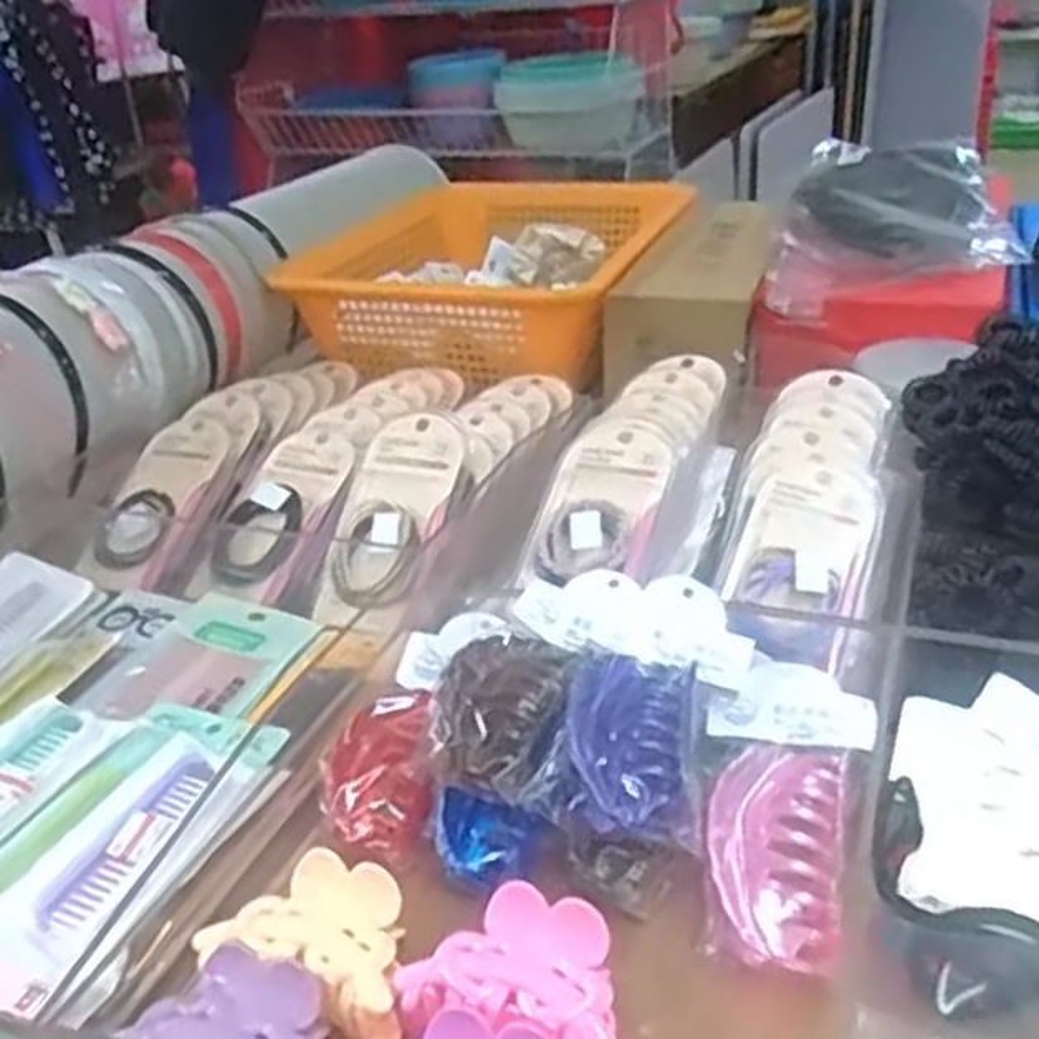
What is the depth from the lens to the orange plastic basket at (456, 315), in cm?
102.3
